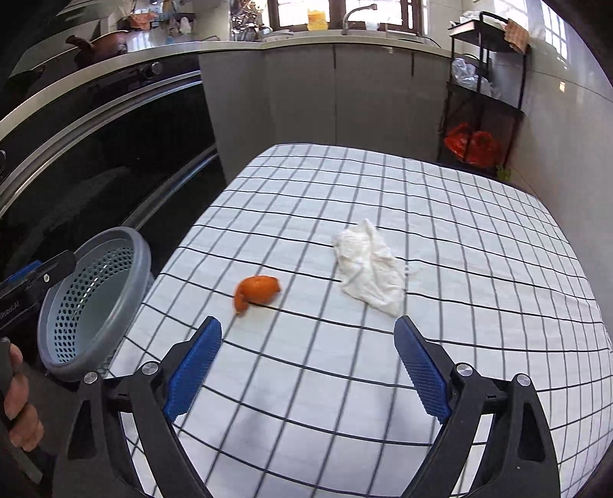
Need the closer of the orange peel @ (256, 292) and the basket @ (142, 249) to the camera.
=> orange peel
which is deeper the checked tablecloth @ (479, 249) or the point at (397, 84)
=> point at (397, 84)
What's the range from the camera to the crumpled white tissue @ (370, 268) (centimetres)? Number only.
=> 22.9
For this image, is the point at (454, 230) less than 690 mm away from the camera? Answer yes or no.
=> Yes
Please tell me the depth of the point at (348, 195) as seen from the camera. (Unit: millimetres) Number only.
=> 348
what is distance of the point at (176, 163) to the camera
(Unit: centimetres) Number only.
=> 59.3
